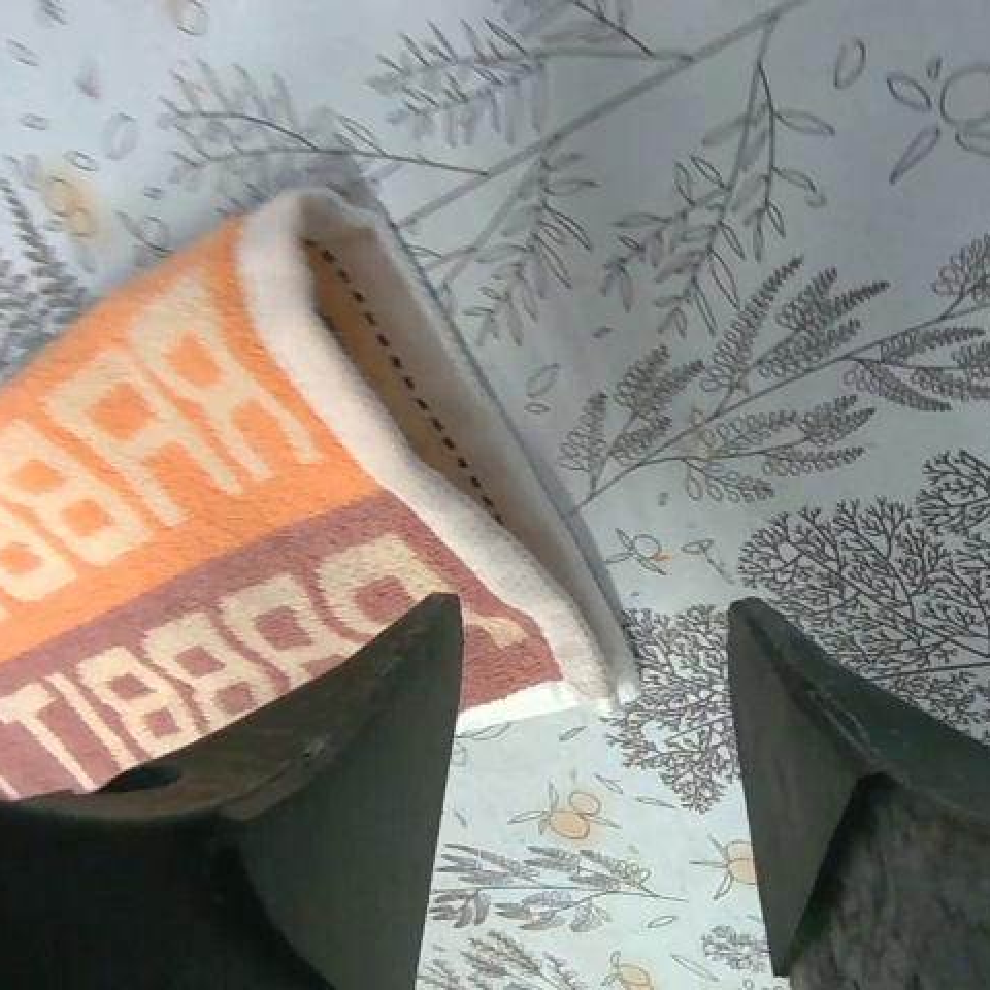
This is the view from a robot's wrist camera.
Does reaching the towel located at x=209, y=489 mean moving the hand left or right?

Left.

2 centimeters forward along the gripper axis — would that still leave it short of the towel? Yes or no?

Yes.

